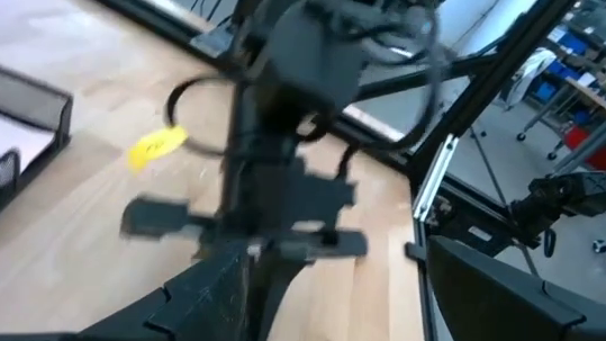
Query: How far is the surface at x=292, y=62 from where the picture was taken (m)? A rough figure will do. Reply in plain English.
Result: It's roughly 0.21 m from the lens.
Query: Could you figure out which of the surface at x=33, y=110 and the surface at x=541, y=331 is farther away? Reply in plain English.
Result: The surface at x=33, y=110 is further.
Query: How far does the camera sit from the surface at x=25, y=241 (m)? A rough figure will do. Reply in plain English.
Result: It's about 0.26 m away.
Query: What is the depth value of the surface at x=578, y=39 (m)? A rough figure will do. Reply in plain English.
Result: It's roughly 4.56 m from the lens.
